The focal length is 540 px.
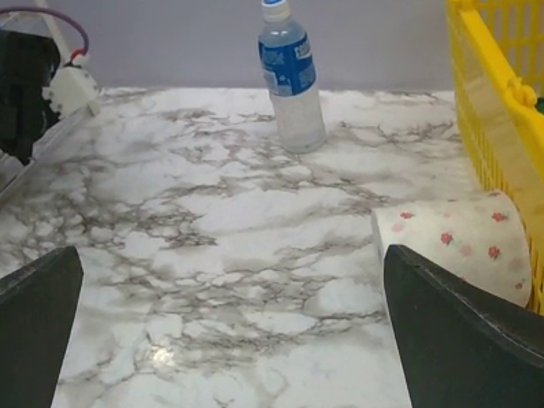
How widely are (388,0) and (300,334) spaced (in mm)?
455

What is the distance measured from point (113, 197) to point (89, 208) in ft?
0.11

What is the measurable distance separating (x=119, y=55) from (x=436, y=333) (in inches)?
35.82

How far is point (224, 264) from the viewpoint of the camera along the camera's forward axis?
0.62 m

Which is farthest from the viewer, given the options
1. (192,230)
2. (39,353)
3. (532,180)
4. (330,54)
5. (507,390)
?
(330,54)

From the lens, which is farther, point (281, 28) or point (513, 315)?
point (281, 28)

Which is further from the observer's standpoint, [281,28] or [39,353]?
[281,28]

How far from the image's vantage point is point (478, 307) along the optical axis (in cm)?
9.8

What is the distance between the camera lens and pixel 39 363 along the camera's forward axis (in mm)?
119

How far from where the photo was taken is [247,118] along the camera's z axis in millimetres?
819

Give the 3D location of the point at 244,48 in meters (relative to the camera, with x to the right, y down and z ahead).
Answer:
(-0.043, -0.243, 0.836)

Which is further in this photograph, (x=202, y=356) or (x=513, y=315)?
(x=202, y=356)

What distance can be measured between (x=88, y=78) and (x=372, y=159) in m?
0.40

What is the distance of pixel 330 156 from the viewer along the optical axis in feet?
2.36

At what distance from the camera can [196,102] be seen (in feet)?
2.89

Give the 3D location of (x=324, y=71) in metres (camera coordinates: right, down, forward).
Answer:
(0.079, -0.202, 0.820)

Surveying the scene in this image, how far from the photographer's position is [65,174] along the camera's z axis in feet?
2.65

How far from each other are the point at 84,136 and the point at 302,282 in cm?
49.1

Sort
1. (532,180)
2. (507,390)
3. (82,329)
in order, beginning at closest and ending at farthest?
(507,390)
(532,180)
(82,329)

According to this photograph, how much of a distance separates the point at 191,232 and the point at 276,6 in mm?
287

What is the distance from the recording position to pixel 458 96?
635 mm

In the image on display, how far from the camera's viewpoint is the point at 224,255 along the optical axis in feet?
2.06

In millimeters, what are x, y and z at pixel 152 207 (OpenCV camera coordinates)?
(-159, 4, 713)
